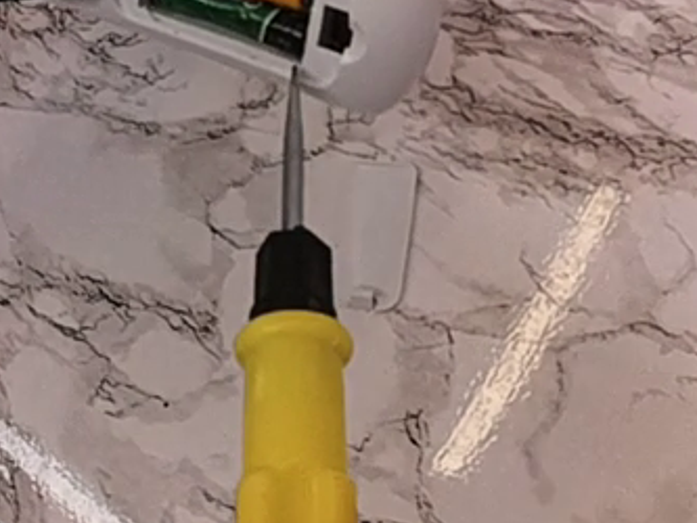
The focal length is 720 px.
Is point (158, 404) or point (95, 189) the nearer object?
point (158, 404)

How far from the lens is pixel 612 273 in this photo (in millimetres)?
261

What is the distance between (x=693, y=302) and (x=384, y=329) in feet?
0.389

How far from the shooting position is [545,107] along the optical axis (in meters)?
0.287

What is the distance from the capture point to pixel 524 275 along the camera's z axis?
266mm

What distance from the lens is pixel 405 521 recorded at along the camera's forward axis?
243 mm

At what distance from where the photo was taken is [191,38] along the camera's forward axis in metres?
0.161

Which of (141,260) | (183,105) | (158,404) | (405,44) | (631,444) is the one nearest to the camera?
(405,44)

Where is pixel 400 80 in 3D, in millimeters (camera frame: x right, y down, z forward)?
(12, -39, 155)

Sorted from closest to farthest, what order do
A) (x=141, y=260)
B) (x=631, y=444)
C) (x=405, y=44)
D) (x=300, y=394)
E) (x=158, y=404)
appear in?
(x=300, y=394) → (x=405, y=44) → (x=631, y=444) → (x=158, y=404) → (x=141, y=260)

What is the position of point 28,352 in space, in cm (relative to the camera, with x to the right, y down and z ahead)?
(-13.3, 4.0, 28.0)

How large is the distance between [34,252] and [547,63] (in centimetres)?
23.7

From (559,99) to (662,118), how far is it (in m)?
0.045

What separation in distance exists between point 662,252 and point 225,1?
0.192m

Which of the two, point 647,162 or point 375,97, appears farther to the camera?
point 647,162

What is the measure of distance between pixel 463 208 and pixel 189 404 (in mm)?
129

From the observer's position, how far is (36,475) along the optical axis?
26.2 cm

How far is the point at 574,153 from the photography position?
27.9cm

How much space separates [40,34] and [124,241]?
136 mm

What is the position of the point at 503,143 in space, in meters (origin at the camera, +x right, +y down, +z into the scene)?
(0.063, -0.047, 0.284)

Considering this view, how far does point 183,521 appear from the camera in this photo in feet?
0.823

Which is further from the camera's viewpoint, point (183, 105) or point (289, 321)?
point (183, 105)

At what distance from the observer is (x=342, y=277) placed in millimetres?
274
